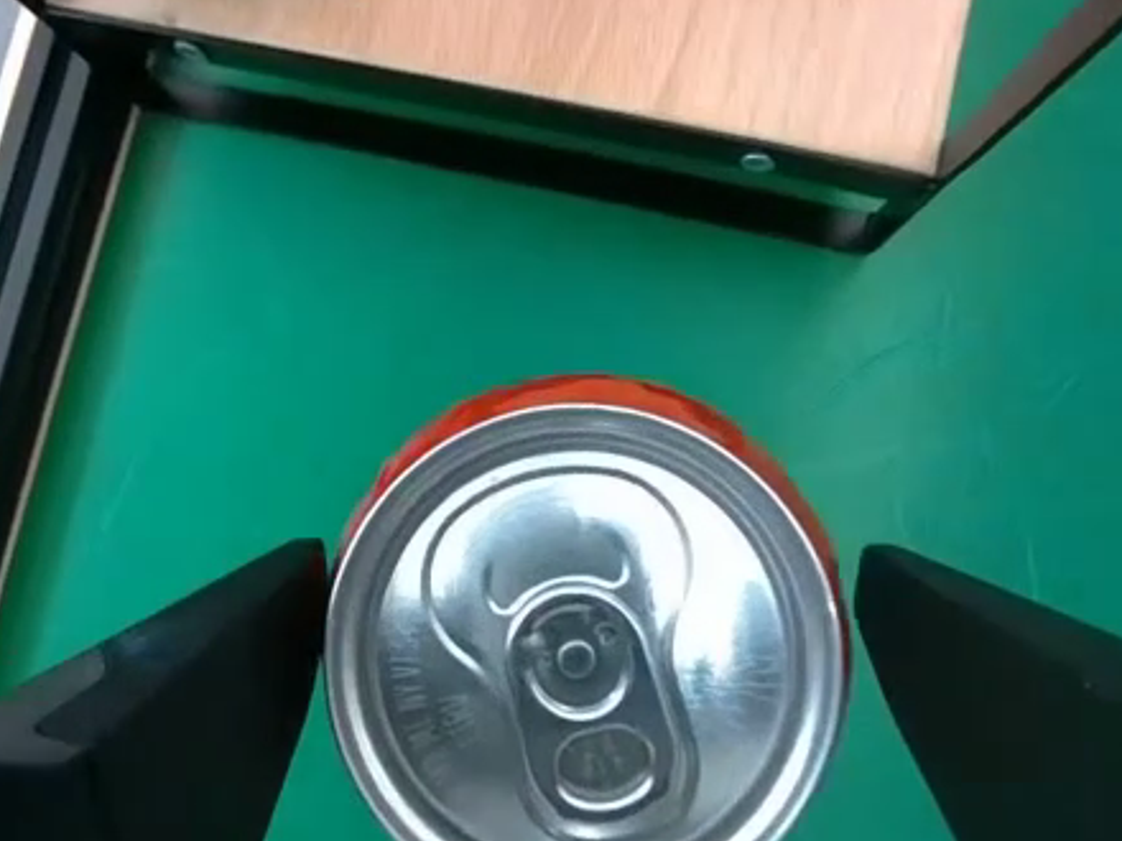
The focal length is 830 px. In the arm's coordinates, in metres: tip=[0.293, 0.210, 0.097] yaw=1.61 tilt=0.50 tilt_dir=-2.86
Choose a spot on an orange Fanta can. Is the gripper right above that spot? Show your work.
Orange Fanta can: at (582, 640)
Spot straight below the gripper: (596, 576)
Gap right in the picture ≈ 0.000 m
Gap up in the picture ≈ -0.006 m
Picture right, in the arm's axes = (cos(yaw), sin(yaw)) = (cos(1.61), sin(1.61)) = (-0.039, 0.999)
Picture up, in the arm's axes = (-sin(yaw), cos(yaw)) = (-0.999, -0.039)
Move = gap right × picture right + gap up × picture up = 0.000 × (-0.039, 0.999) + (-0.006) × (-0.999, -0.039) = (0.006, 0.000) m
New position = tip + move = (0.293, 0.210) + (0.006, 0.000) = (0.299, 0.210) m
Length of the move = √(0.006² + 0.000²) = 0.006 m
Lined up (within 0.02 m)? 0.006 < 0.02, so yes
